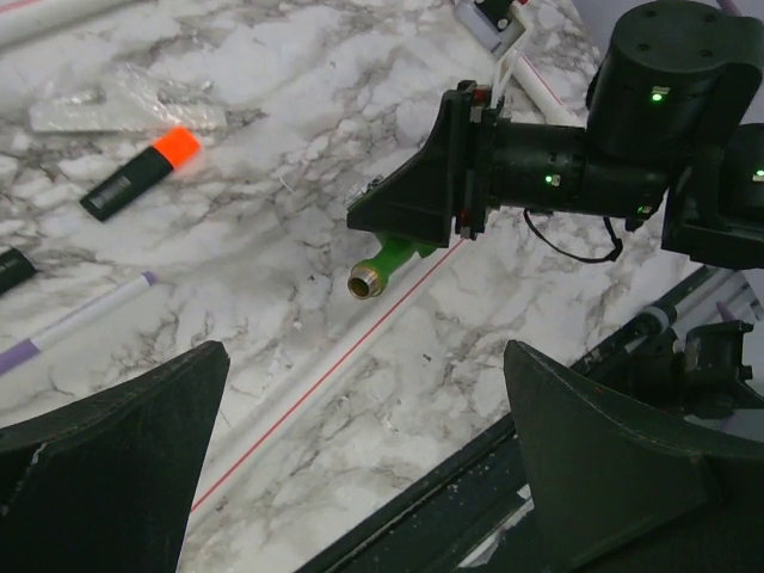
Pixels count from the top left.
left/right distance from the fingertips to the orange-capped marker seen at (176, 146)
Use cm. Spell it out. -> left by seventeen centimetres
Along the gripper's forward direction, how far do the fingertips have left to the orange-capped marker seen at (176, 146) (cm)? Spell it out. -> twenty-seven centimetres
